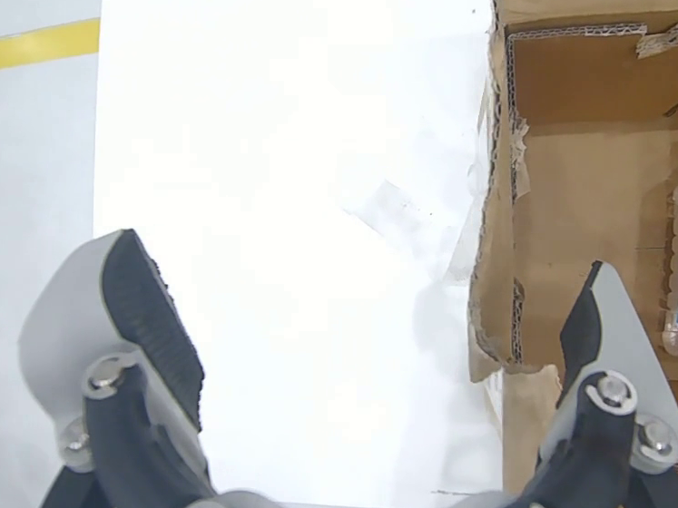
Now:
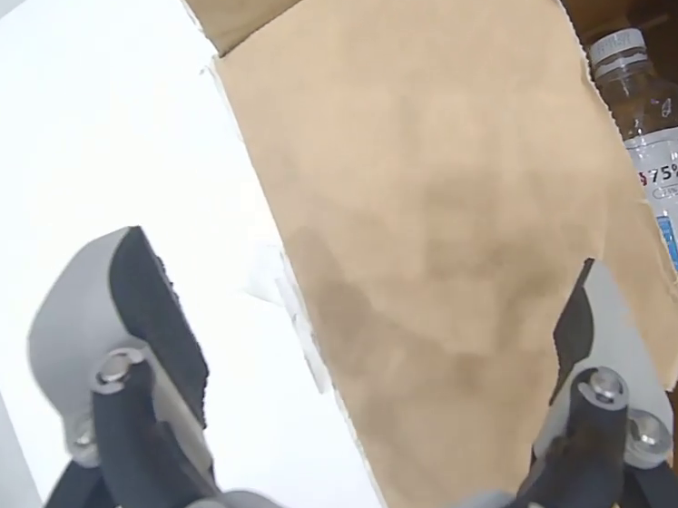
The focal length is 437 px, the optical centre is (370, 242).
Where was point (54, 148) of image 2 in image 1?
[232, 39]
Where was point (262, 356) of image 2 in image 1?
[352, 273]
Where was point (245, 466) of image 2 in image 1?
[301, 359]
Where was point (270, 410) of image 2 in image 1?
[342, 319]
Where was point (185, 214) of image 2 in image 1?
[330, 135]
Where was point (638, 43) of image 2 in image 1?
out of view
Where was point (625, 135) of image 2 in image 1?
out of view
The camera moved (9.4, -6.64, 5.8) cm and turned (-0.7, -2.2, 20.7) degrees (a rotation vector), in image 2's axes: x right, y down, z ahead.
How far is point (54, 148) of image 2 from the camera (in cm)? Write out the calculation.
Match in image 1: (232, 39)
Lens distortion: too large to triangulate
Estimated depth ≈ 37.6 cm
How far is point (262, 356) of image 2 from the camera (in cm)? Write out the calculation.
Match in image 1: (352, 273)
Lens distortion: small
Without the rotation = (352, 273) rotated by (0.7, 2.2, -20.7) degrees = (380, 269)
Disparity in x = 380 − 262 = 118 px
Pixels from centre = 380 − 370 = 10 px
Depth = (focal length × move right − pixels from centre × move ahead) ÷ disparity = (437 × 9.4 − 10 × 5.8) ÷ 118 = (4107.8 − 58) ÷ 118 = 4049.8 ÷ 118 = 34.3 cm
